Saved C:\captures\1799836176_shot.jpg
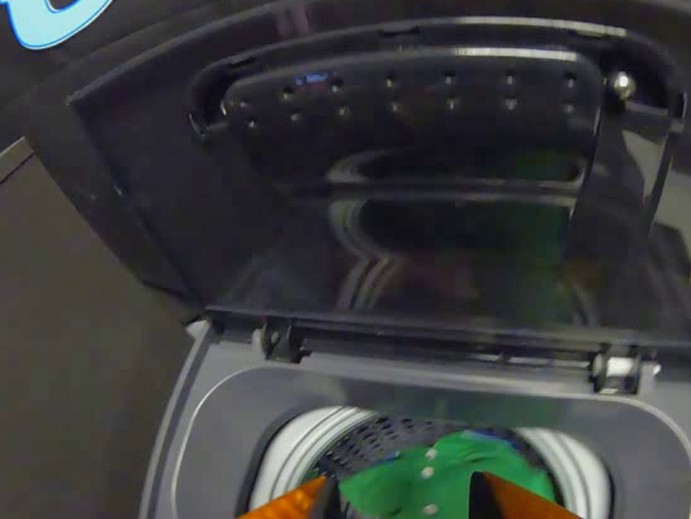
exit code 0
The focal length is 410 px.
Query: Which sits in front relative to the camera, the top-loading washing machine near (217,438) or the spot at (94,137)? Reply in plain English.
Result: The spot at (94,137) is nearer.
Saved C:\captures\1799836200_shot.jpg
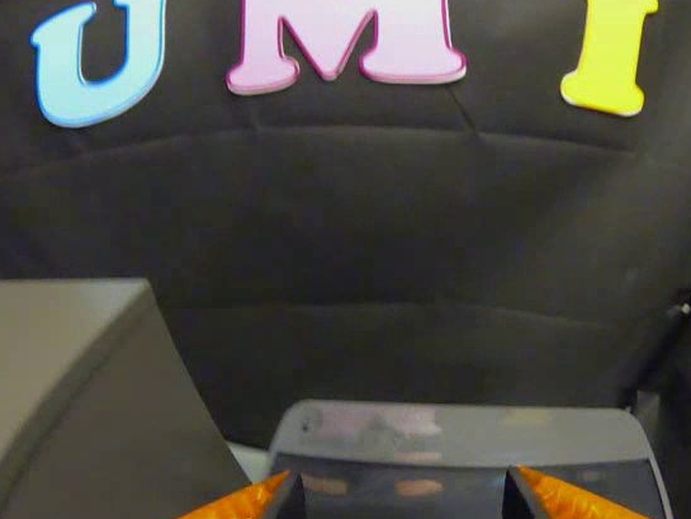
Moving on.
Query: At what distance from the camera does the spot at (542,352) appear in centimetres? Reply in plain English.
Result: Close to 61.9 cm.
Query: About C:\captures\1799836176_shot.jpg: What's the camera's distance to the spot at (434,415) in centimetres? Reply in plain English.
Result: Depth: 27.8 cm.
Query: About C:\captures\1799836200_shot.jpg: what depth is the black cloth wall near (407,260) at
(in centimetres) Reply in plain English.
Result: It's roughly 57.1 cm from the lens.
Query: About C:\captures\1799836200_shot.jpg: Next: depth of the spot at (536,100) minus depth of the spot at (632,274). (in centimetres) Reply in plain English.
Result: My estimate is -8.4 cm.
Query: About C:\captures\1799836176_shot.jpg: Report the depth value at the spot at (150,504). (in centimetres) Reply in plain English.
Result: The spot at (150,504) sits about 25.4 cm away.
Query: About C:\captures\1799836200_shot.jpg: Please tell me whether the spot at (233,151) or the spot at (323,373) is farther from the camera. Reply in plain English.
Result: The spot at (323,373) is further.
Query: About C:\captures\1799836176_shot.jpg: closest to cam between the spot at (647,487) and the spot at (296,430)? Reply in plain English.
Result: the spot at (647,487)
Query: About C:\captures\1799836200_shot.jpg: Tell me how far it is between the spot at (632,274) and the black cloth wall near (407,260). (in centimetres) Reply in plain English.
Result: approx 37.0 cm
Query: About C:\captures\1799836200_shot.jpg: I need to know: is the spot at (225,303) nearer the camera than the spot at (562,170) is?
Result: nope
